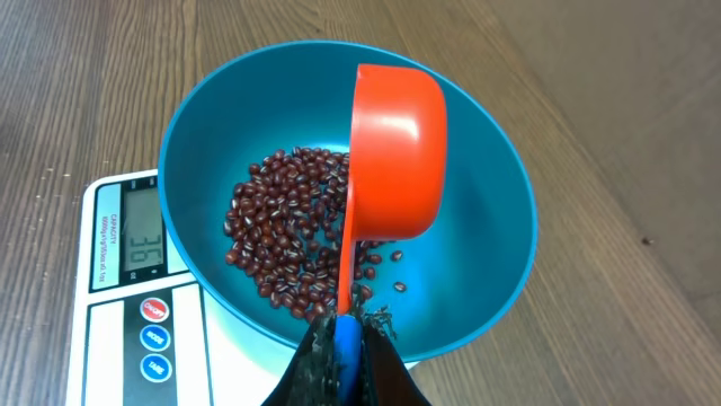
### camera-to-surface at (444, 334) minus camera-to-surface at (354, 389)? A rough figure will do. Answer in a sentence.
The surface at (444, 334) sits deeper in the scene than the surface at (354, 389), by 8 centimeters.

### The bowl at (479, 271) is how far from the camera? A rough figure will do. Answer in a sentence.
The bowl at (479, 271) appears at a camera distance of 18 centimeters.

### Is it more than 20 centimeters from the camera to the surface at (638, 152)?
Yep

### What's the camera depth reading for the surface at (625, 199)? A rough figure will do. Answer in a sentence.
The distance from the camera to the surface at (625, 199) is 35 centimeters.

### How long would a straight line from the bowl at (479, 271) to the surface at (224, 353) be? A rough figure will do. Answer in a sentence.
In the real scene, the bowl at (479, 271) and the surface at (224, 353) are separated by 13 centimeters, point to point.

### Range to the surface at (470, 293)? A rough figure will do. Answer in a sentence.
The image puts the surface at (470, 293) at a depth of 17 centimeters.

### what is distance of the surface at (283, 168) to the camera
A rough figure will do. Answer in a sentence.
Seen from the camera, the surface at (283, 168) lies at a depth of 22 centimeters.

### Checking: how far is the surface at (224, 353) from my camera right now? A rough figure will do. Answer in a sentence.
The depth of the surface at (224, 353) is 18 centimeters.

